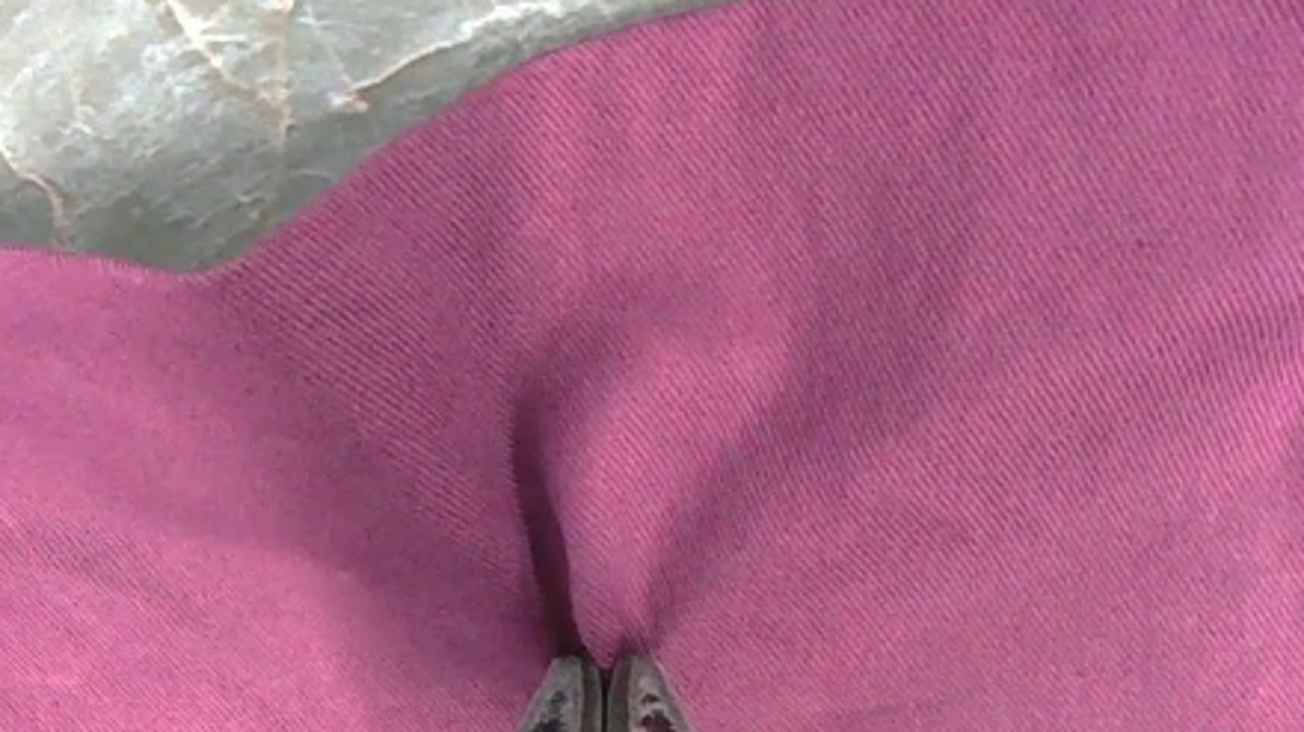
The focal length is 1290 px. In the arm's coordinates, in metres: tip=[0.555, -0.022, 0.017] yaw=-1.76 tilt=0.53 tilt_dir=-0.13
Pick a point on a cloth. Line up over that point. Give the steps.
Cloth: at (1112, 342)
Spot straight below the gripper: (605, 682)
Error right in the image ≈ 0.053 m
Error up in the image ≈ 0.041 m
Image right, in the arm's axes = (cos(yaw), sin(yaw)) = (cos(-1.76), sin(-1.76)) = (-0.188, -0.982)
Image up, in the arm's axes = (-sin(yaw), cos(yaw)) = (0.982, -0.188)
Move = error right · image right + error up · image up = 0.053 · (-0.188, -0.982) + 0.041 · (0.982, -0.188) = (0.030, -0.060) m
Target = tip + move = (0.555, -0.022) + (0.030, -0.060) = (0.585, -0.082) m
Distance to move = √(0.030² + (-0.060)²) = 0.067 m
Lined up to begin with (within 0.02 m)? 0.067 ≥ 0.02, so no
